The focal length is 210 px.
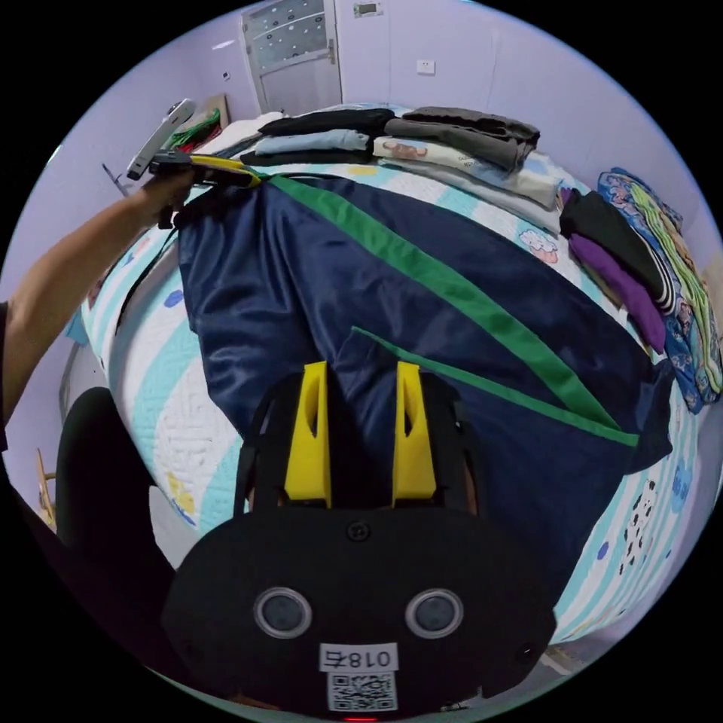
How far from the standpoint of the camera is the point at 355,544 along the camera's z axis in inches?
1.65

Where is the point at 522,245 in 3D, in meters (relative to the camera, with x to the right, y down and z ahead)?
(0.230, -0.174, 0.220)

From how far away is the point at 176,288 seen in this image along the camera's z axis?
0.202 metres

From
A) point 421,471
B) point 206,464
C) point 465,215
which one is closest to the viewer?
point 421,471

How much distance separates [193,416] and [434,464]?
0.195 m

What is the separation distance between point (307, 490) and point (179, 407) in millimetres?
181

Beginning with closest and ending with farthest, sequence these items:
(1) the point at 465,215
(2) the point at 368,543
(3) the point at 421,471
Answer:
1. (2) the point at 368,543
2. (3) the point at 421,471
3. (1) the point at 465,215

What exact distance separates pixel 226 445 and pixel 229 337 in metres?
0.087

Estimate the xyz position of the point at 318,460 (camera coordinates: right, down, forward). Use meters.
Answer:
(-0.014, 0.031, 0.069)

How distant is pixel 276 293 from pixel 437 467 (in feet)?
0.544

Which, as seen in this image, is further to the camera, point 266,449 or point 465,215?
point 465,215

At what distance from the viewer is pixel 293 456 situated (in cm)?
7.0

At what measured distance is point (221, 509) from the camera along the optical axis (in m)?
0.132

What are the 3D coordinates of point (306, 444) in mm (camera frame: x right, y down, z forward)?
(-20, 28, 74)

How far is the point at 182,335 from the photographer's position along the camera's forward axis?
0.178m

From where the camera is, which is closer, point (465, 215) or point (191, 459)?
point (191, 459)

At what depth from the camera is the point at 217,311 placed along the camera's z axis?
0.524 feet

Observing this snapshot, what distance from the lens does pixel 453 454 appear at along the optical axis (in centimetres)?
7.0

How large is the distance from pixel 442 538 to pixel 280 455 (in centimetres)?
5.8

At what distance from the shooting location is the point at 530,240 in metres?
0.224

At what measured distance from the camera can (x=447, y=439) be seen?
7.5cm

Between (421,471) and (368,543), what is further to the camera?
(421,471)

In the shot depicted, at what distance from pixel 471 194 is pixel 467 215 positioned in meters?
0.081
